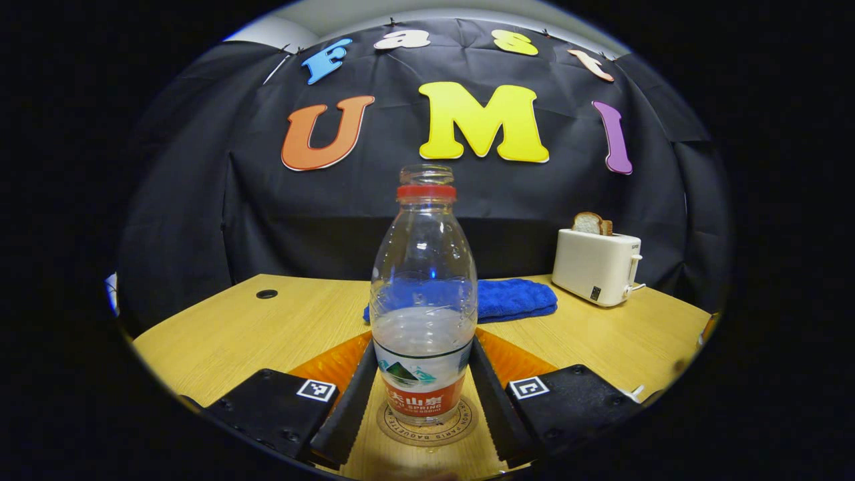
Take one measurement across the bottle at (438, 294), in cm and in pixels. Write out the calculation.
Actual span ≈ 5.3 cm
Opposite edges: (371, 294), (476, 294)
Apparent span = 476 - 371 = 105 px
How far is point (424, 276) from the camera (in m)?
0.093
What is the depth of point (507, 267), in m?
0.498
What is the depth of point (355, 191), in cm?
46.5
